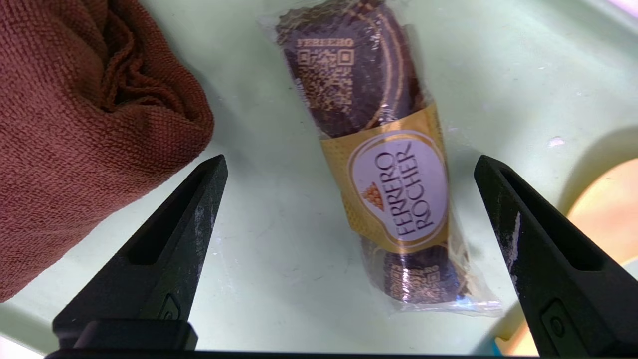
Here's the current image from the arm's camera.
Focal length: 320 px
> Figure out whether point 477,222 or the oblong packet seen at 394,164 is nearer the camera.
The oblong packet seen at 394,164.
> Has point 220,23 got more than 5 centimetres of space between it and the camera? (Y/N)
Y
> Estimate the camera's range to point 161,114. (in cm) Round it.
I'd say 10 centimetres.
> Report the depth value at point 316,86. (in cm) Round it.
About 10 centimetres from the camera.
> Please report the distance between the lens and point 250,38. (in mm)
Around 122 millimetres.
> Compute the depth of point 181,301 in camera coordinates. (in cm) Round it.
Depth: 8 centimetres.
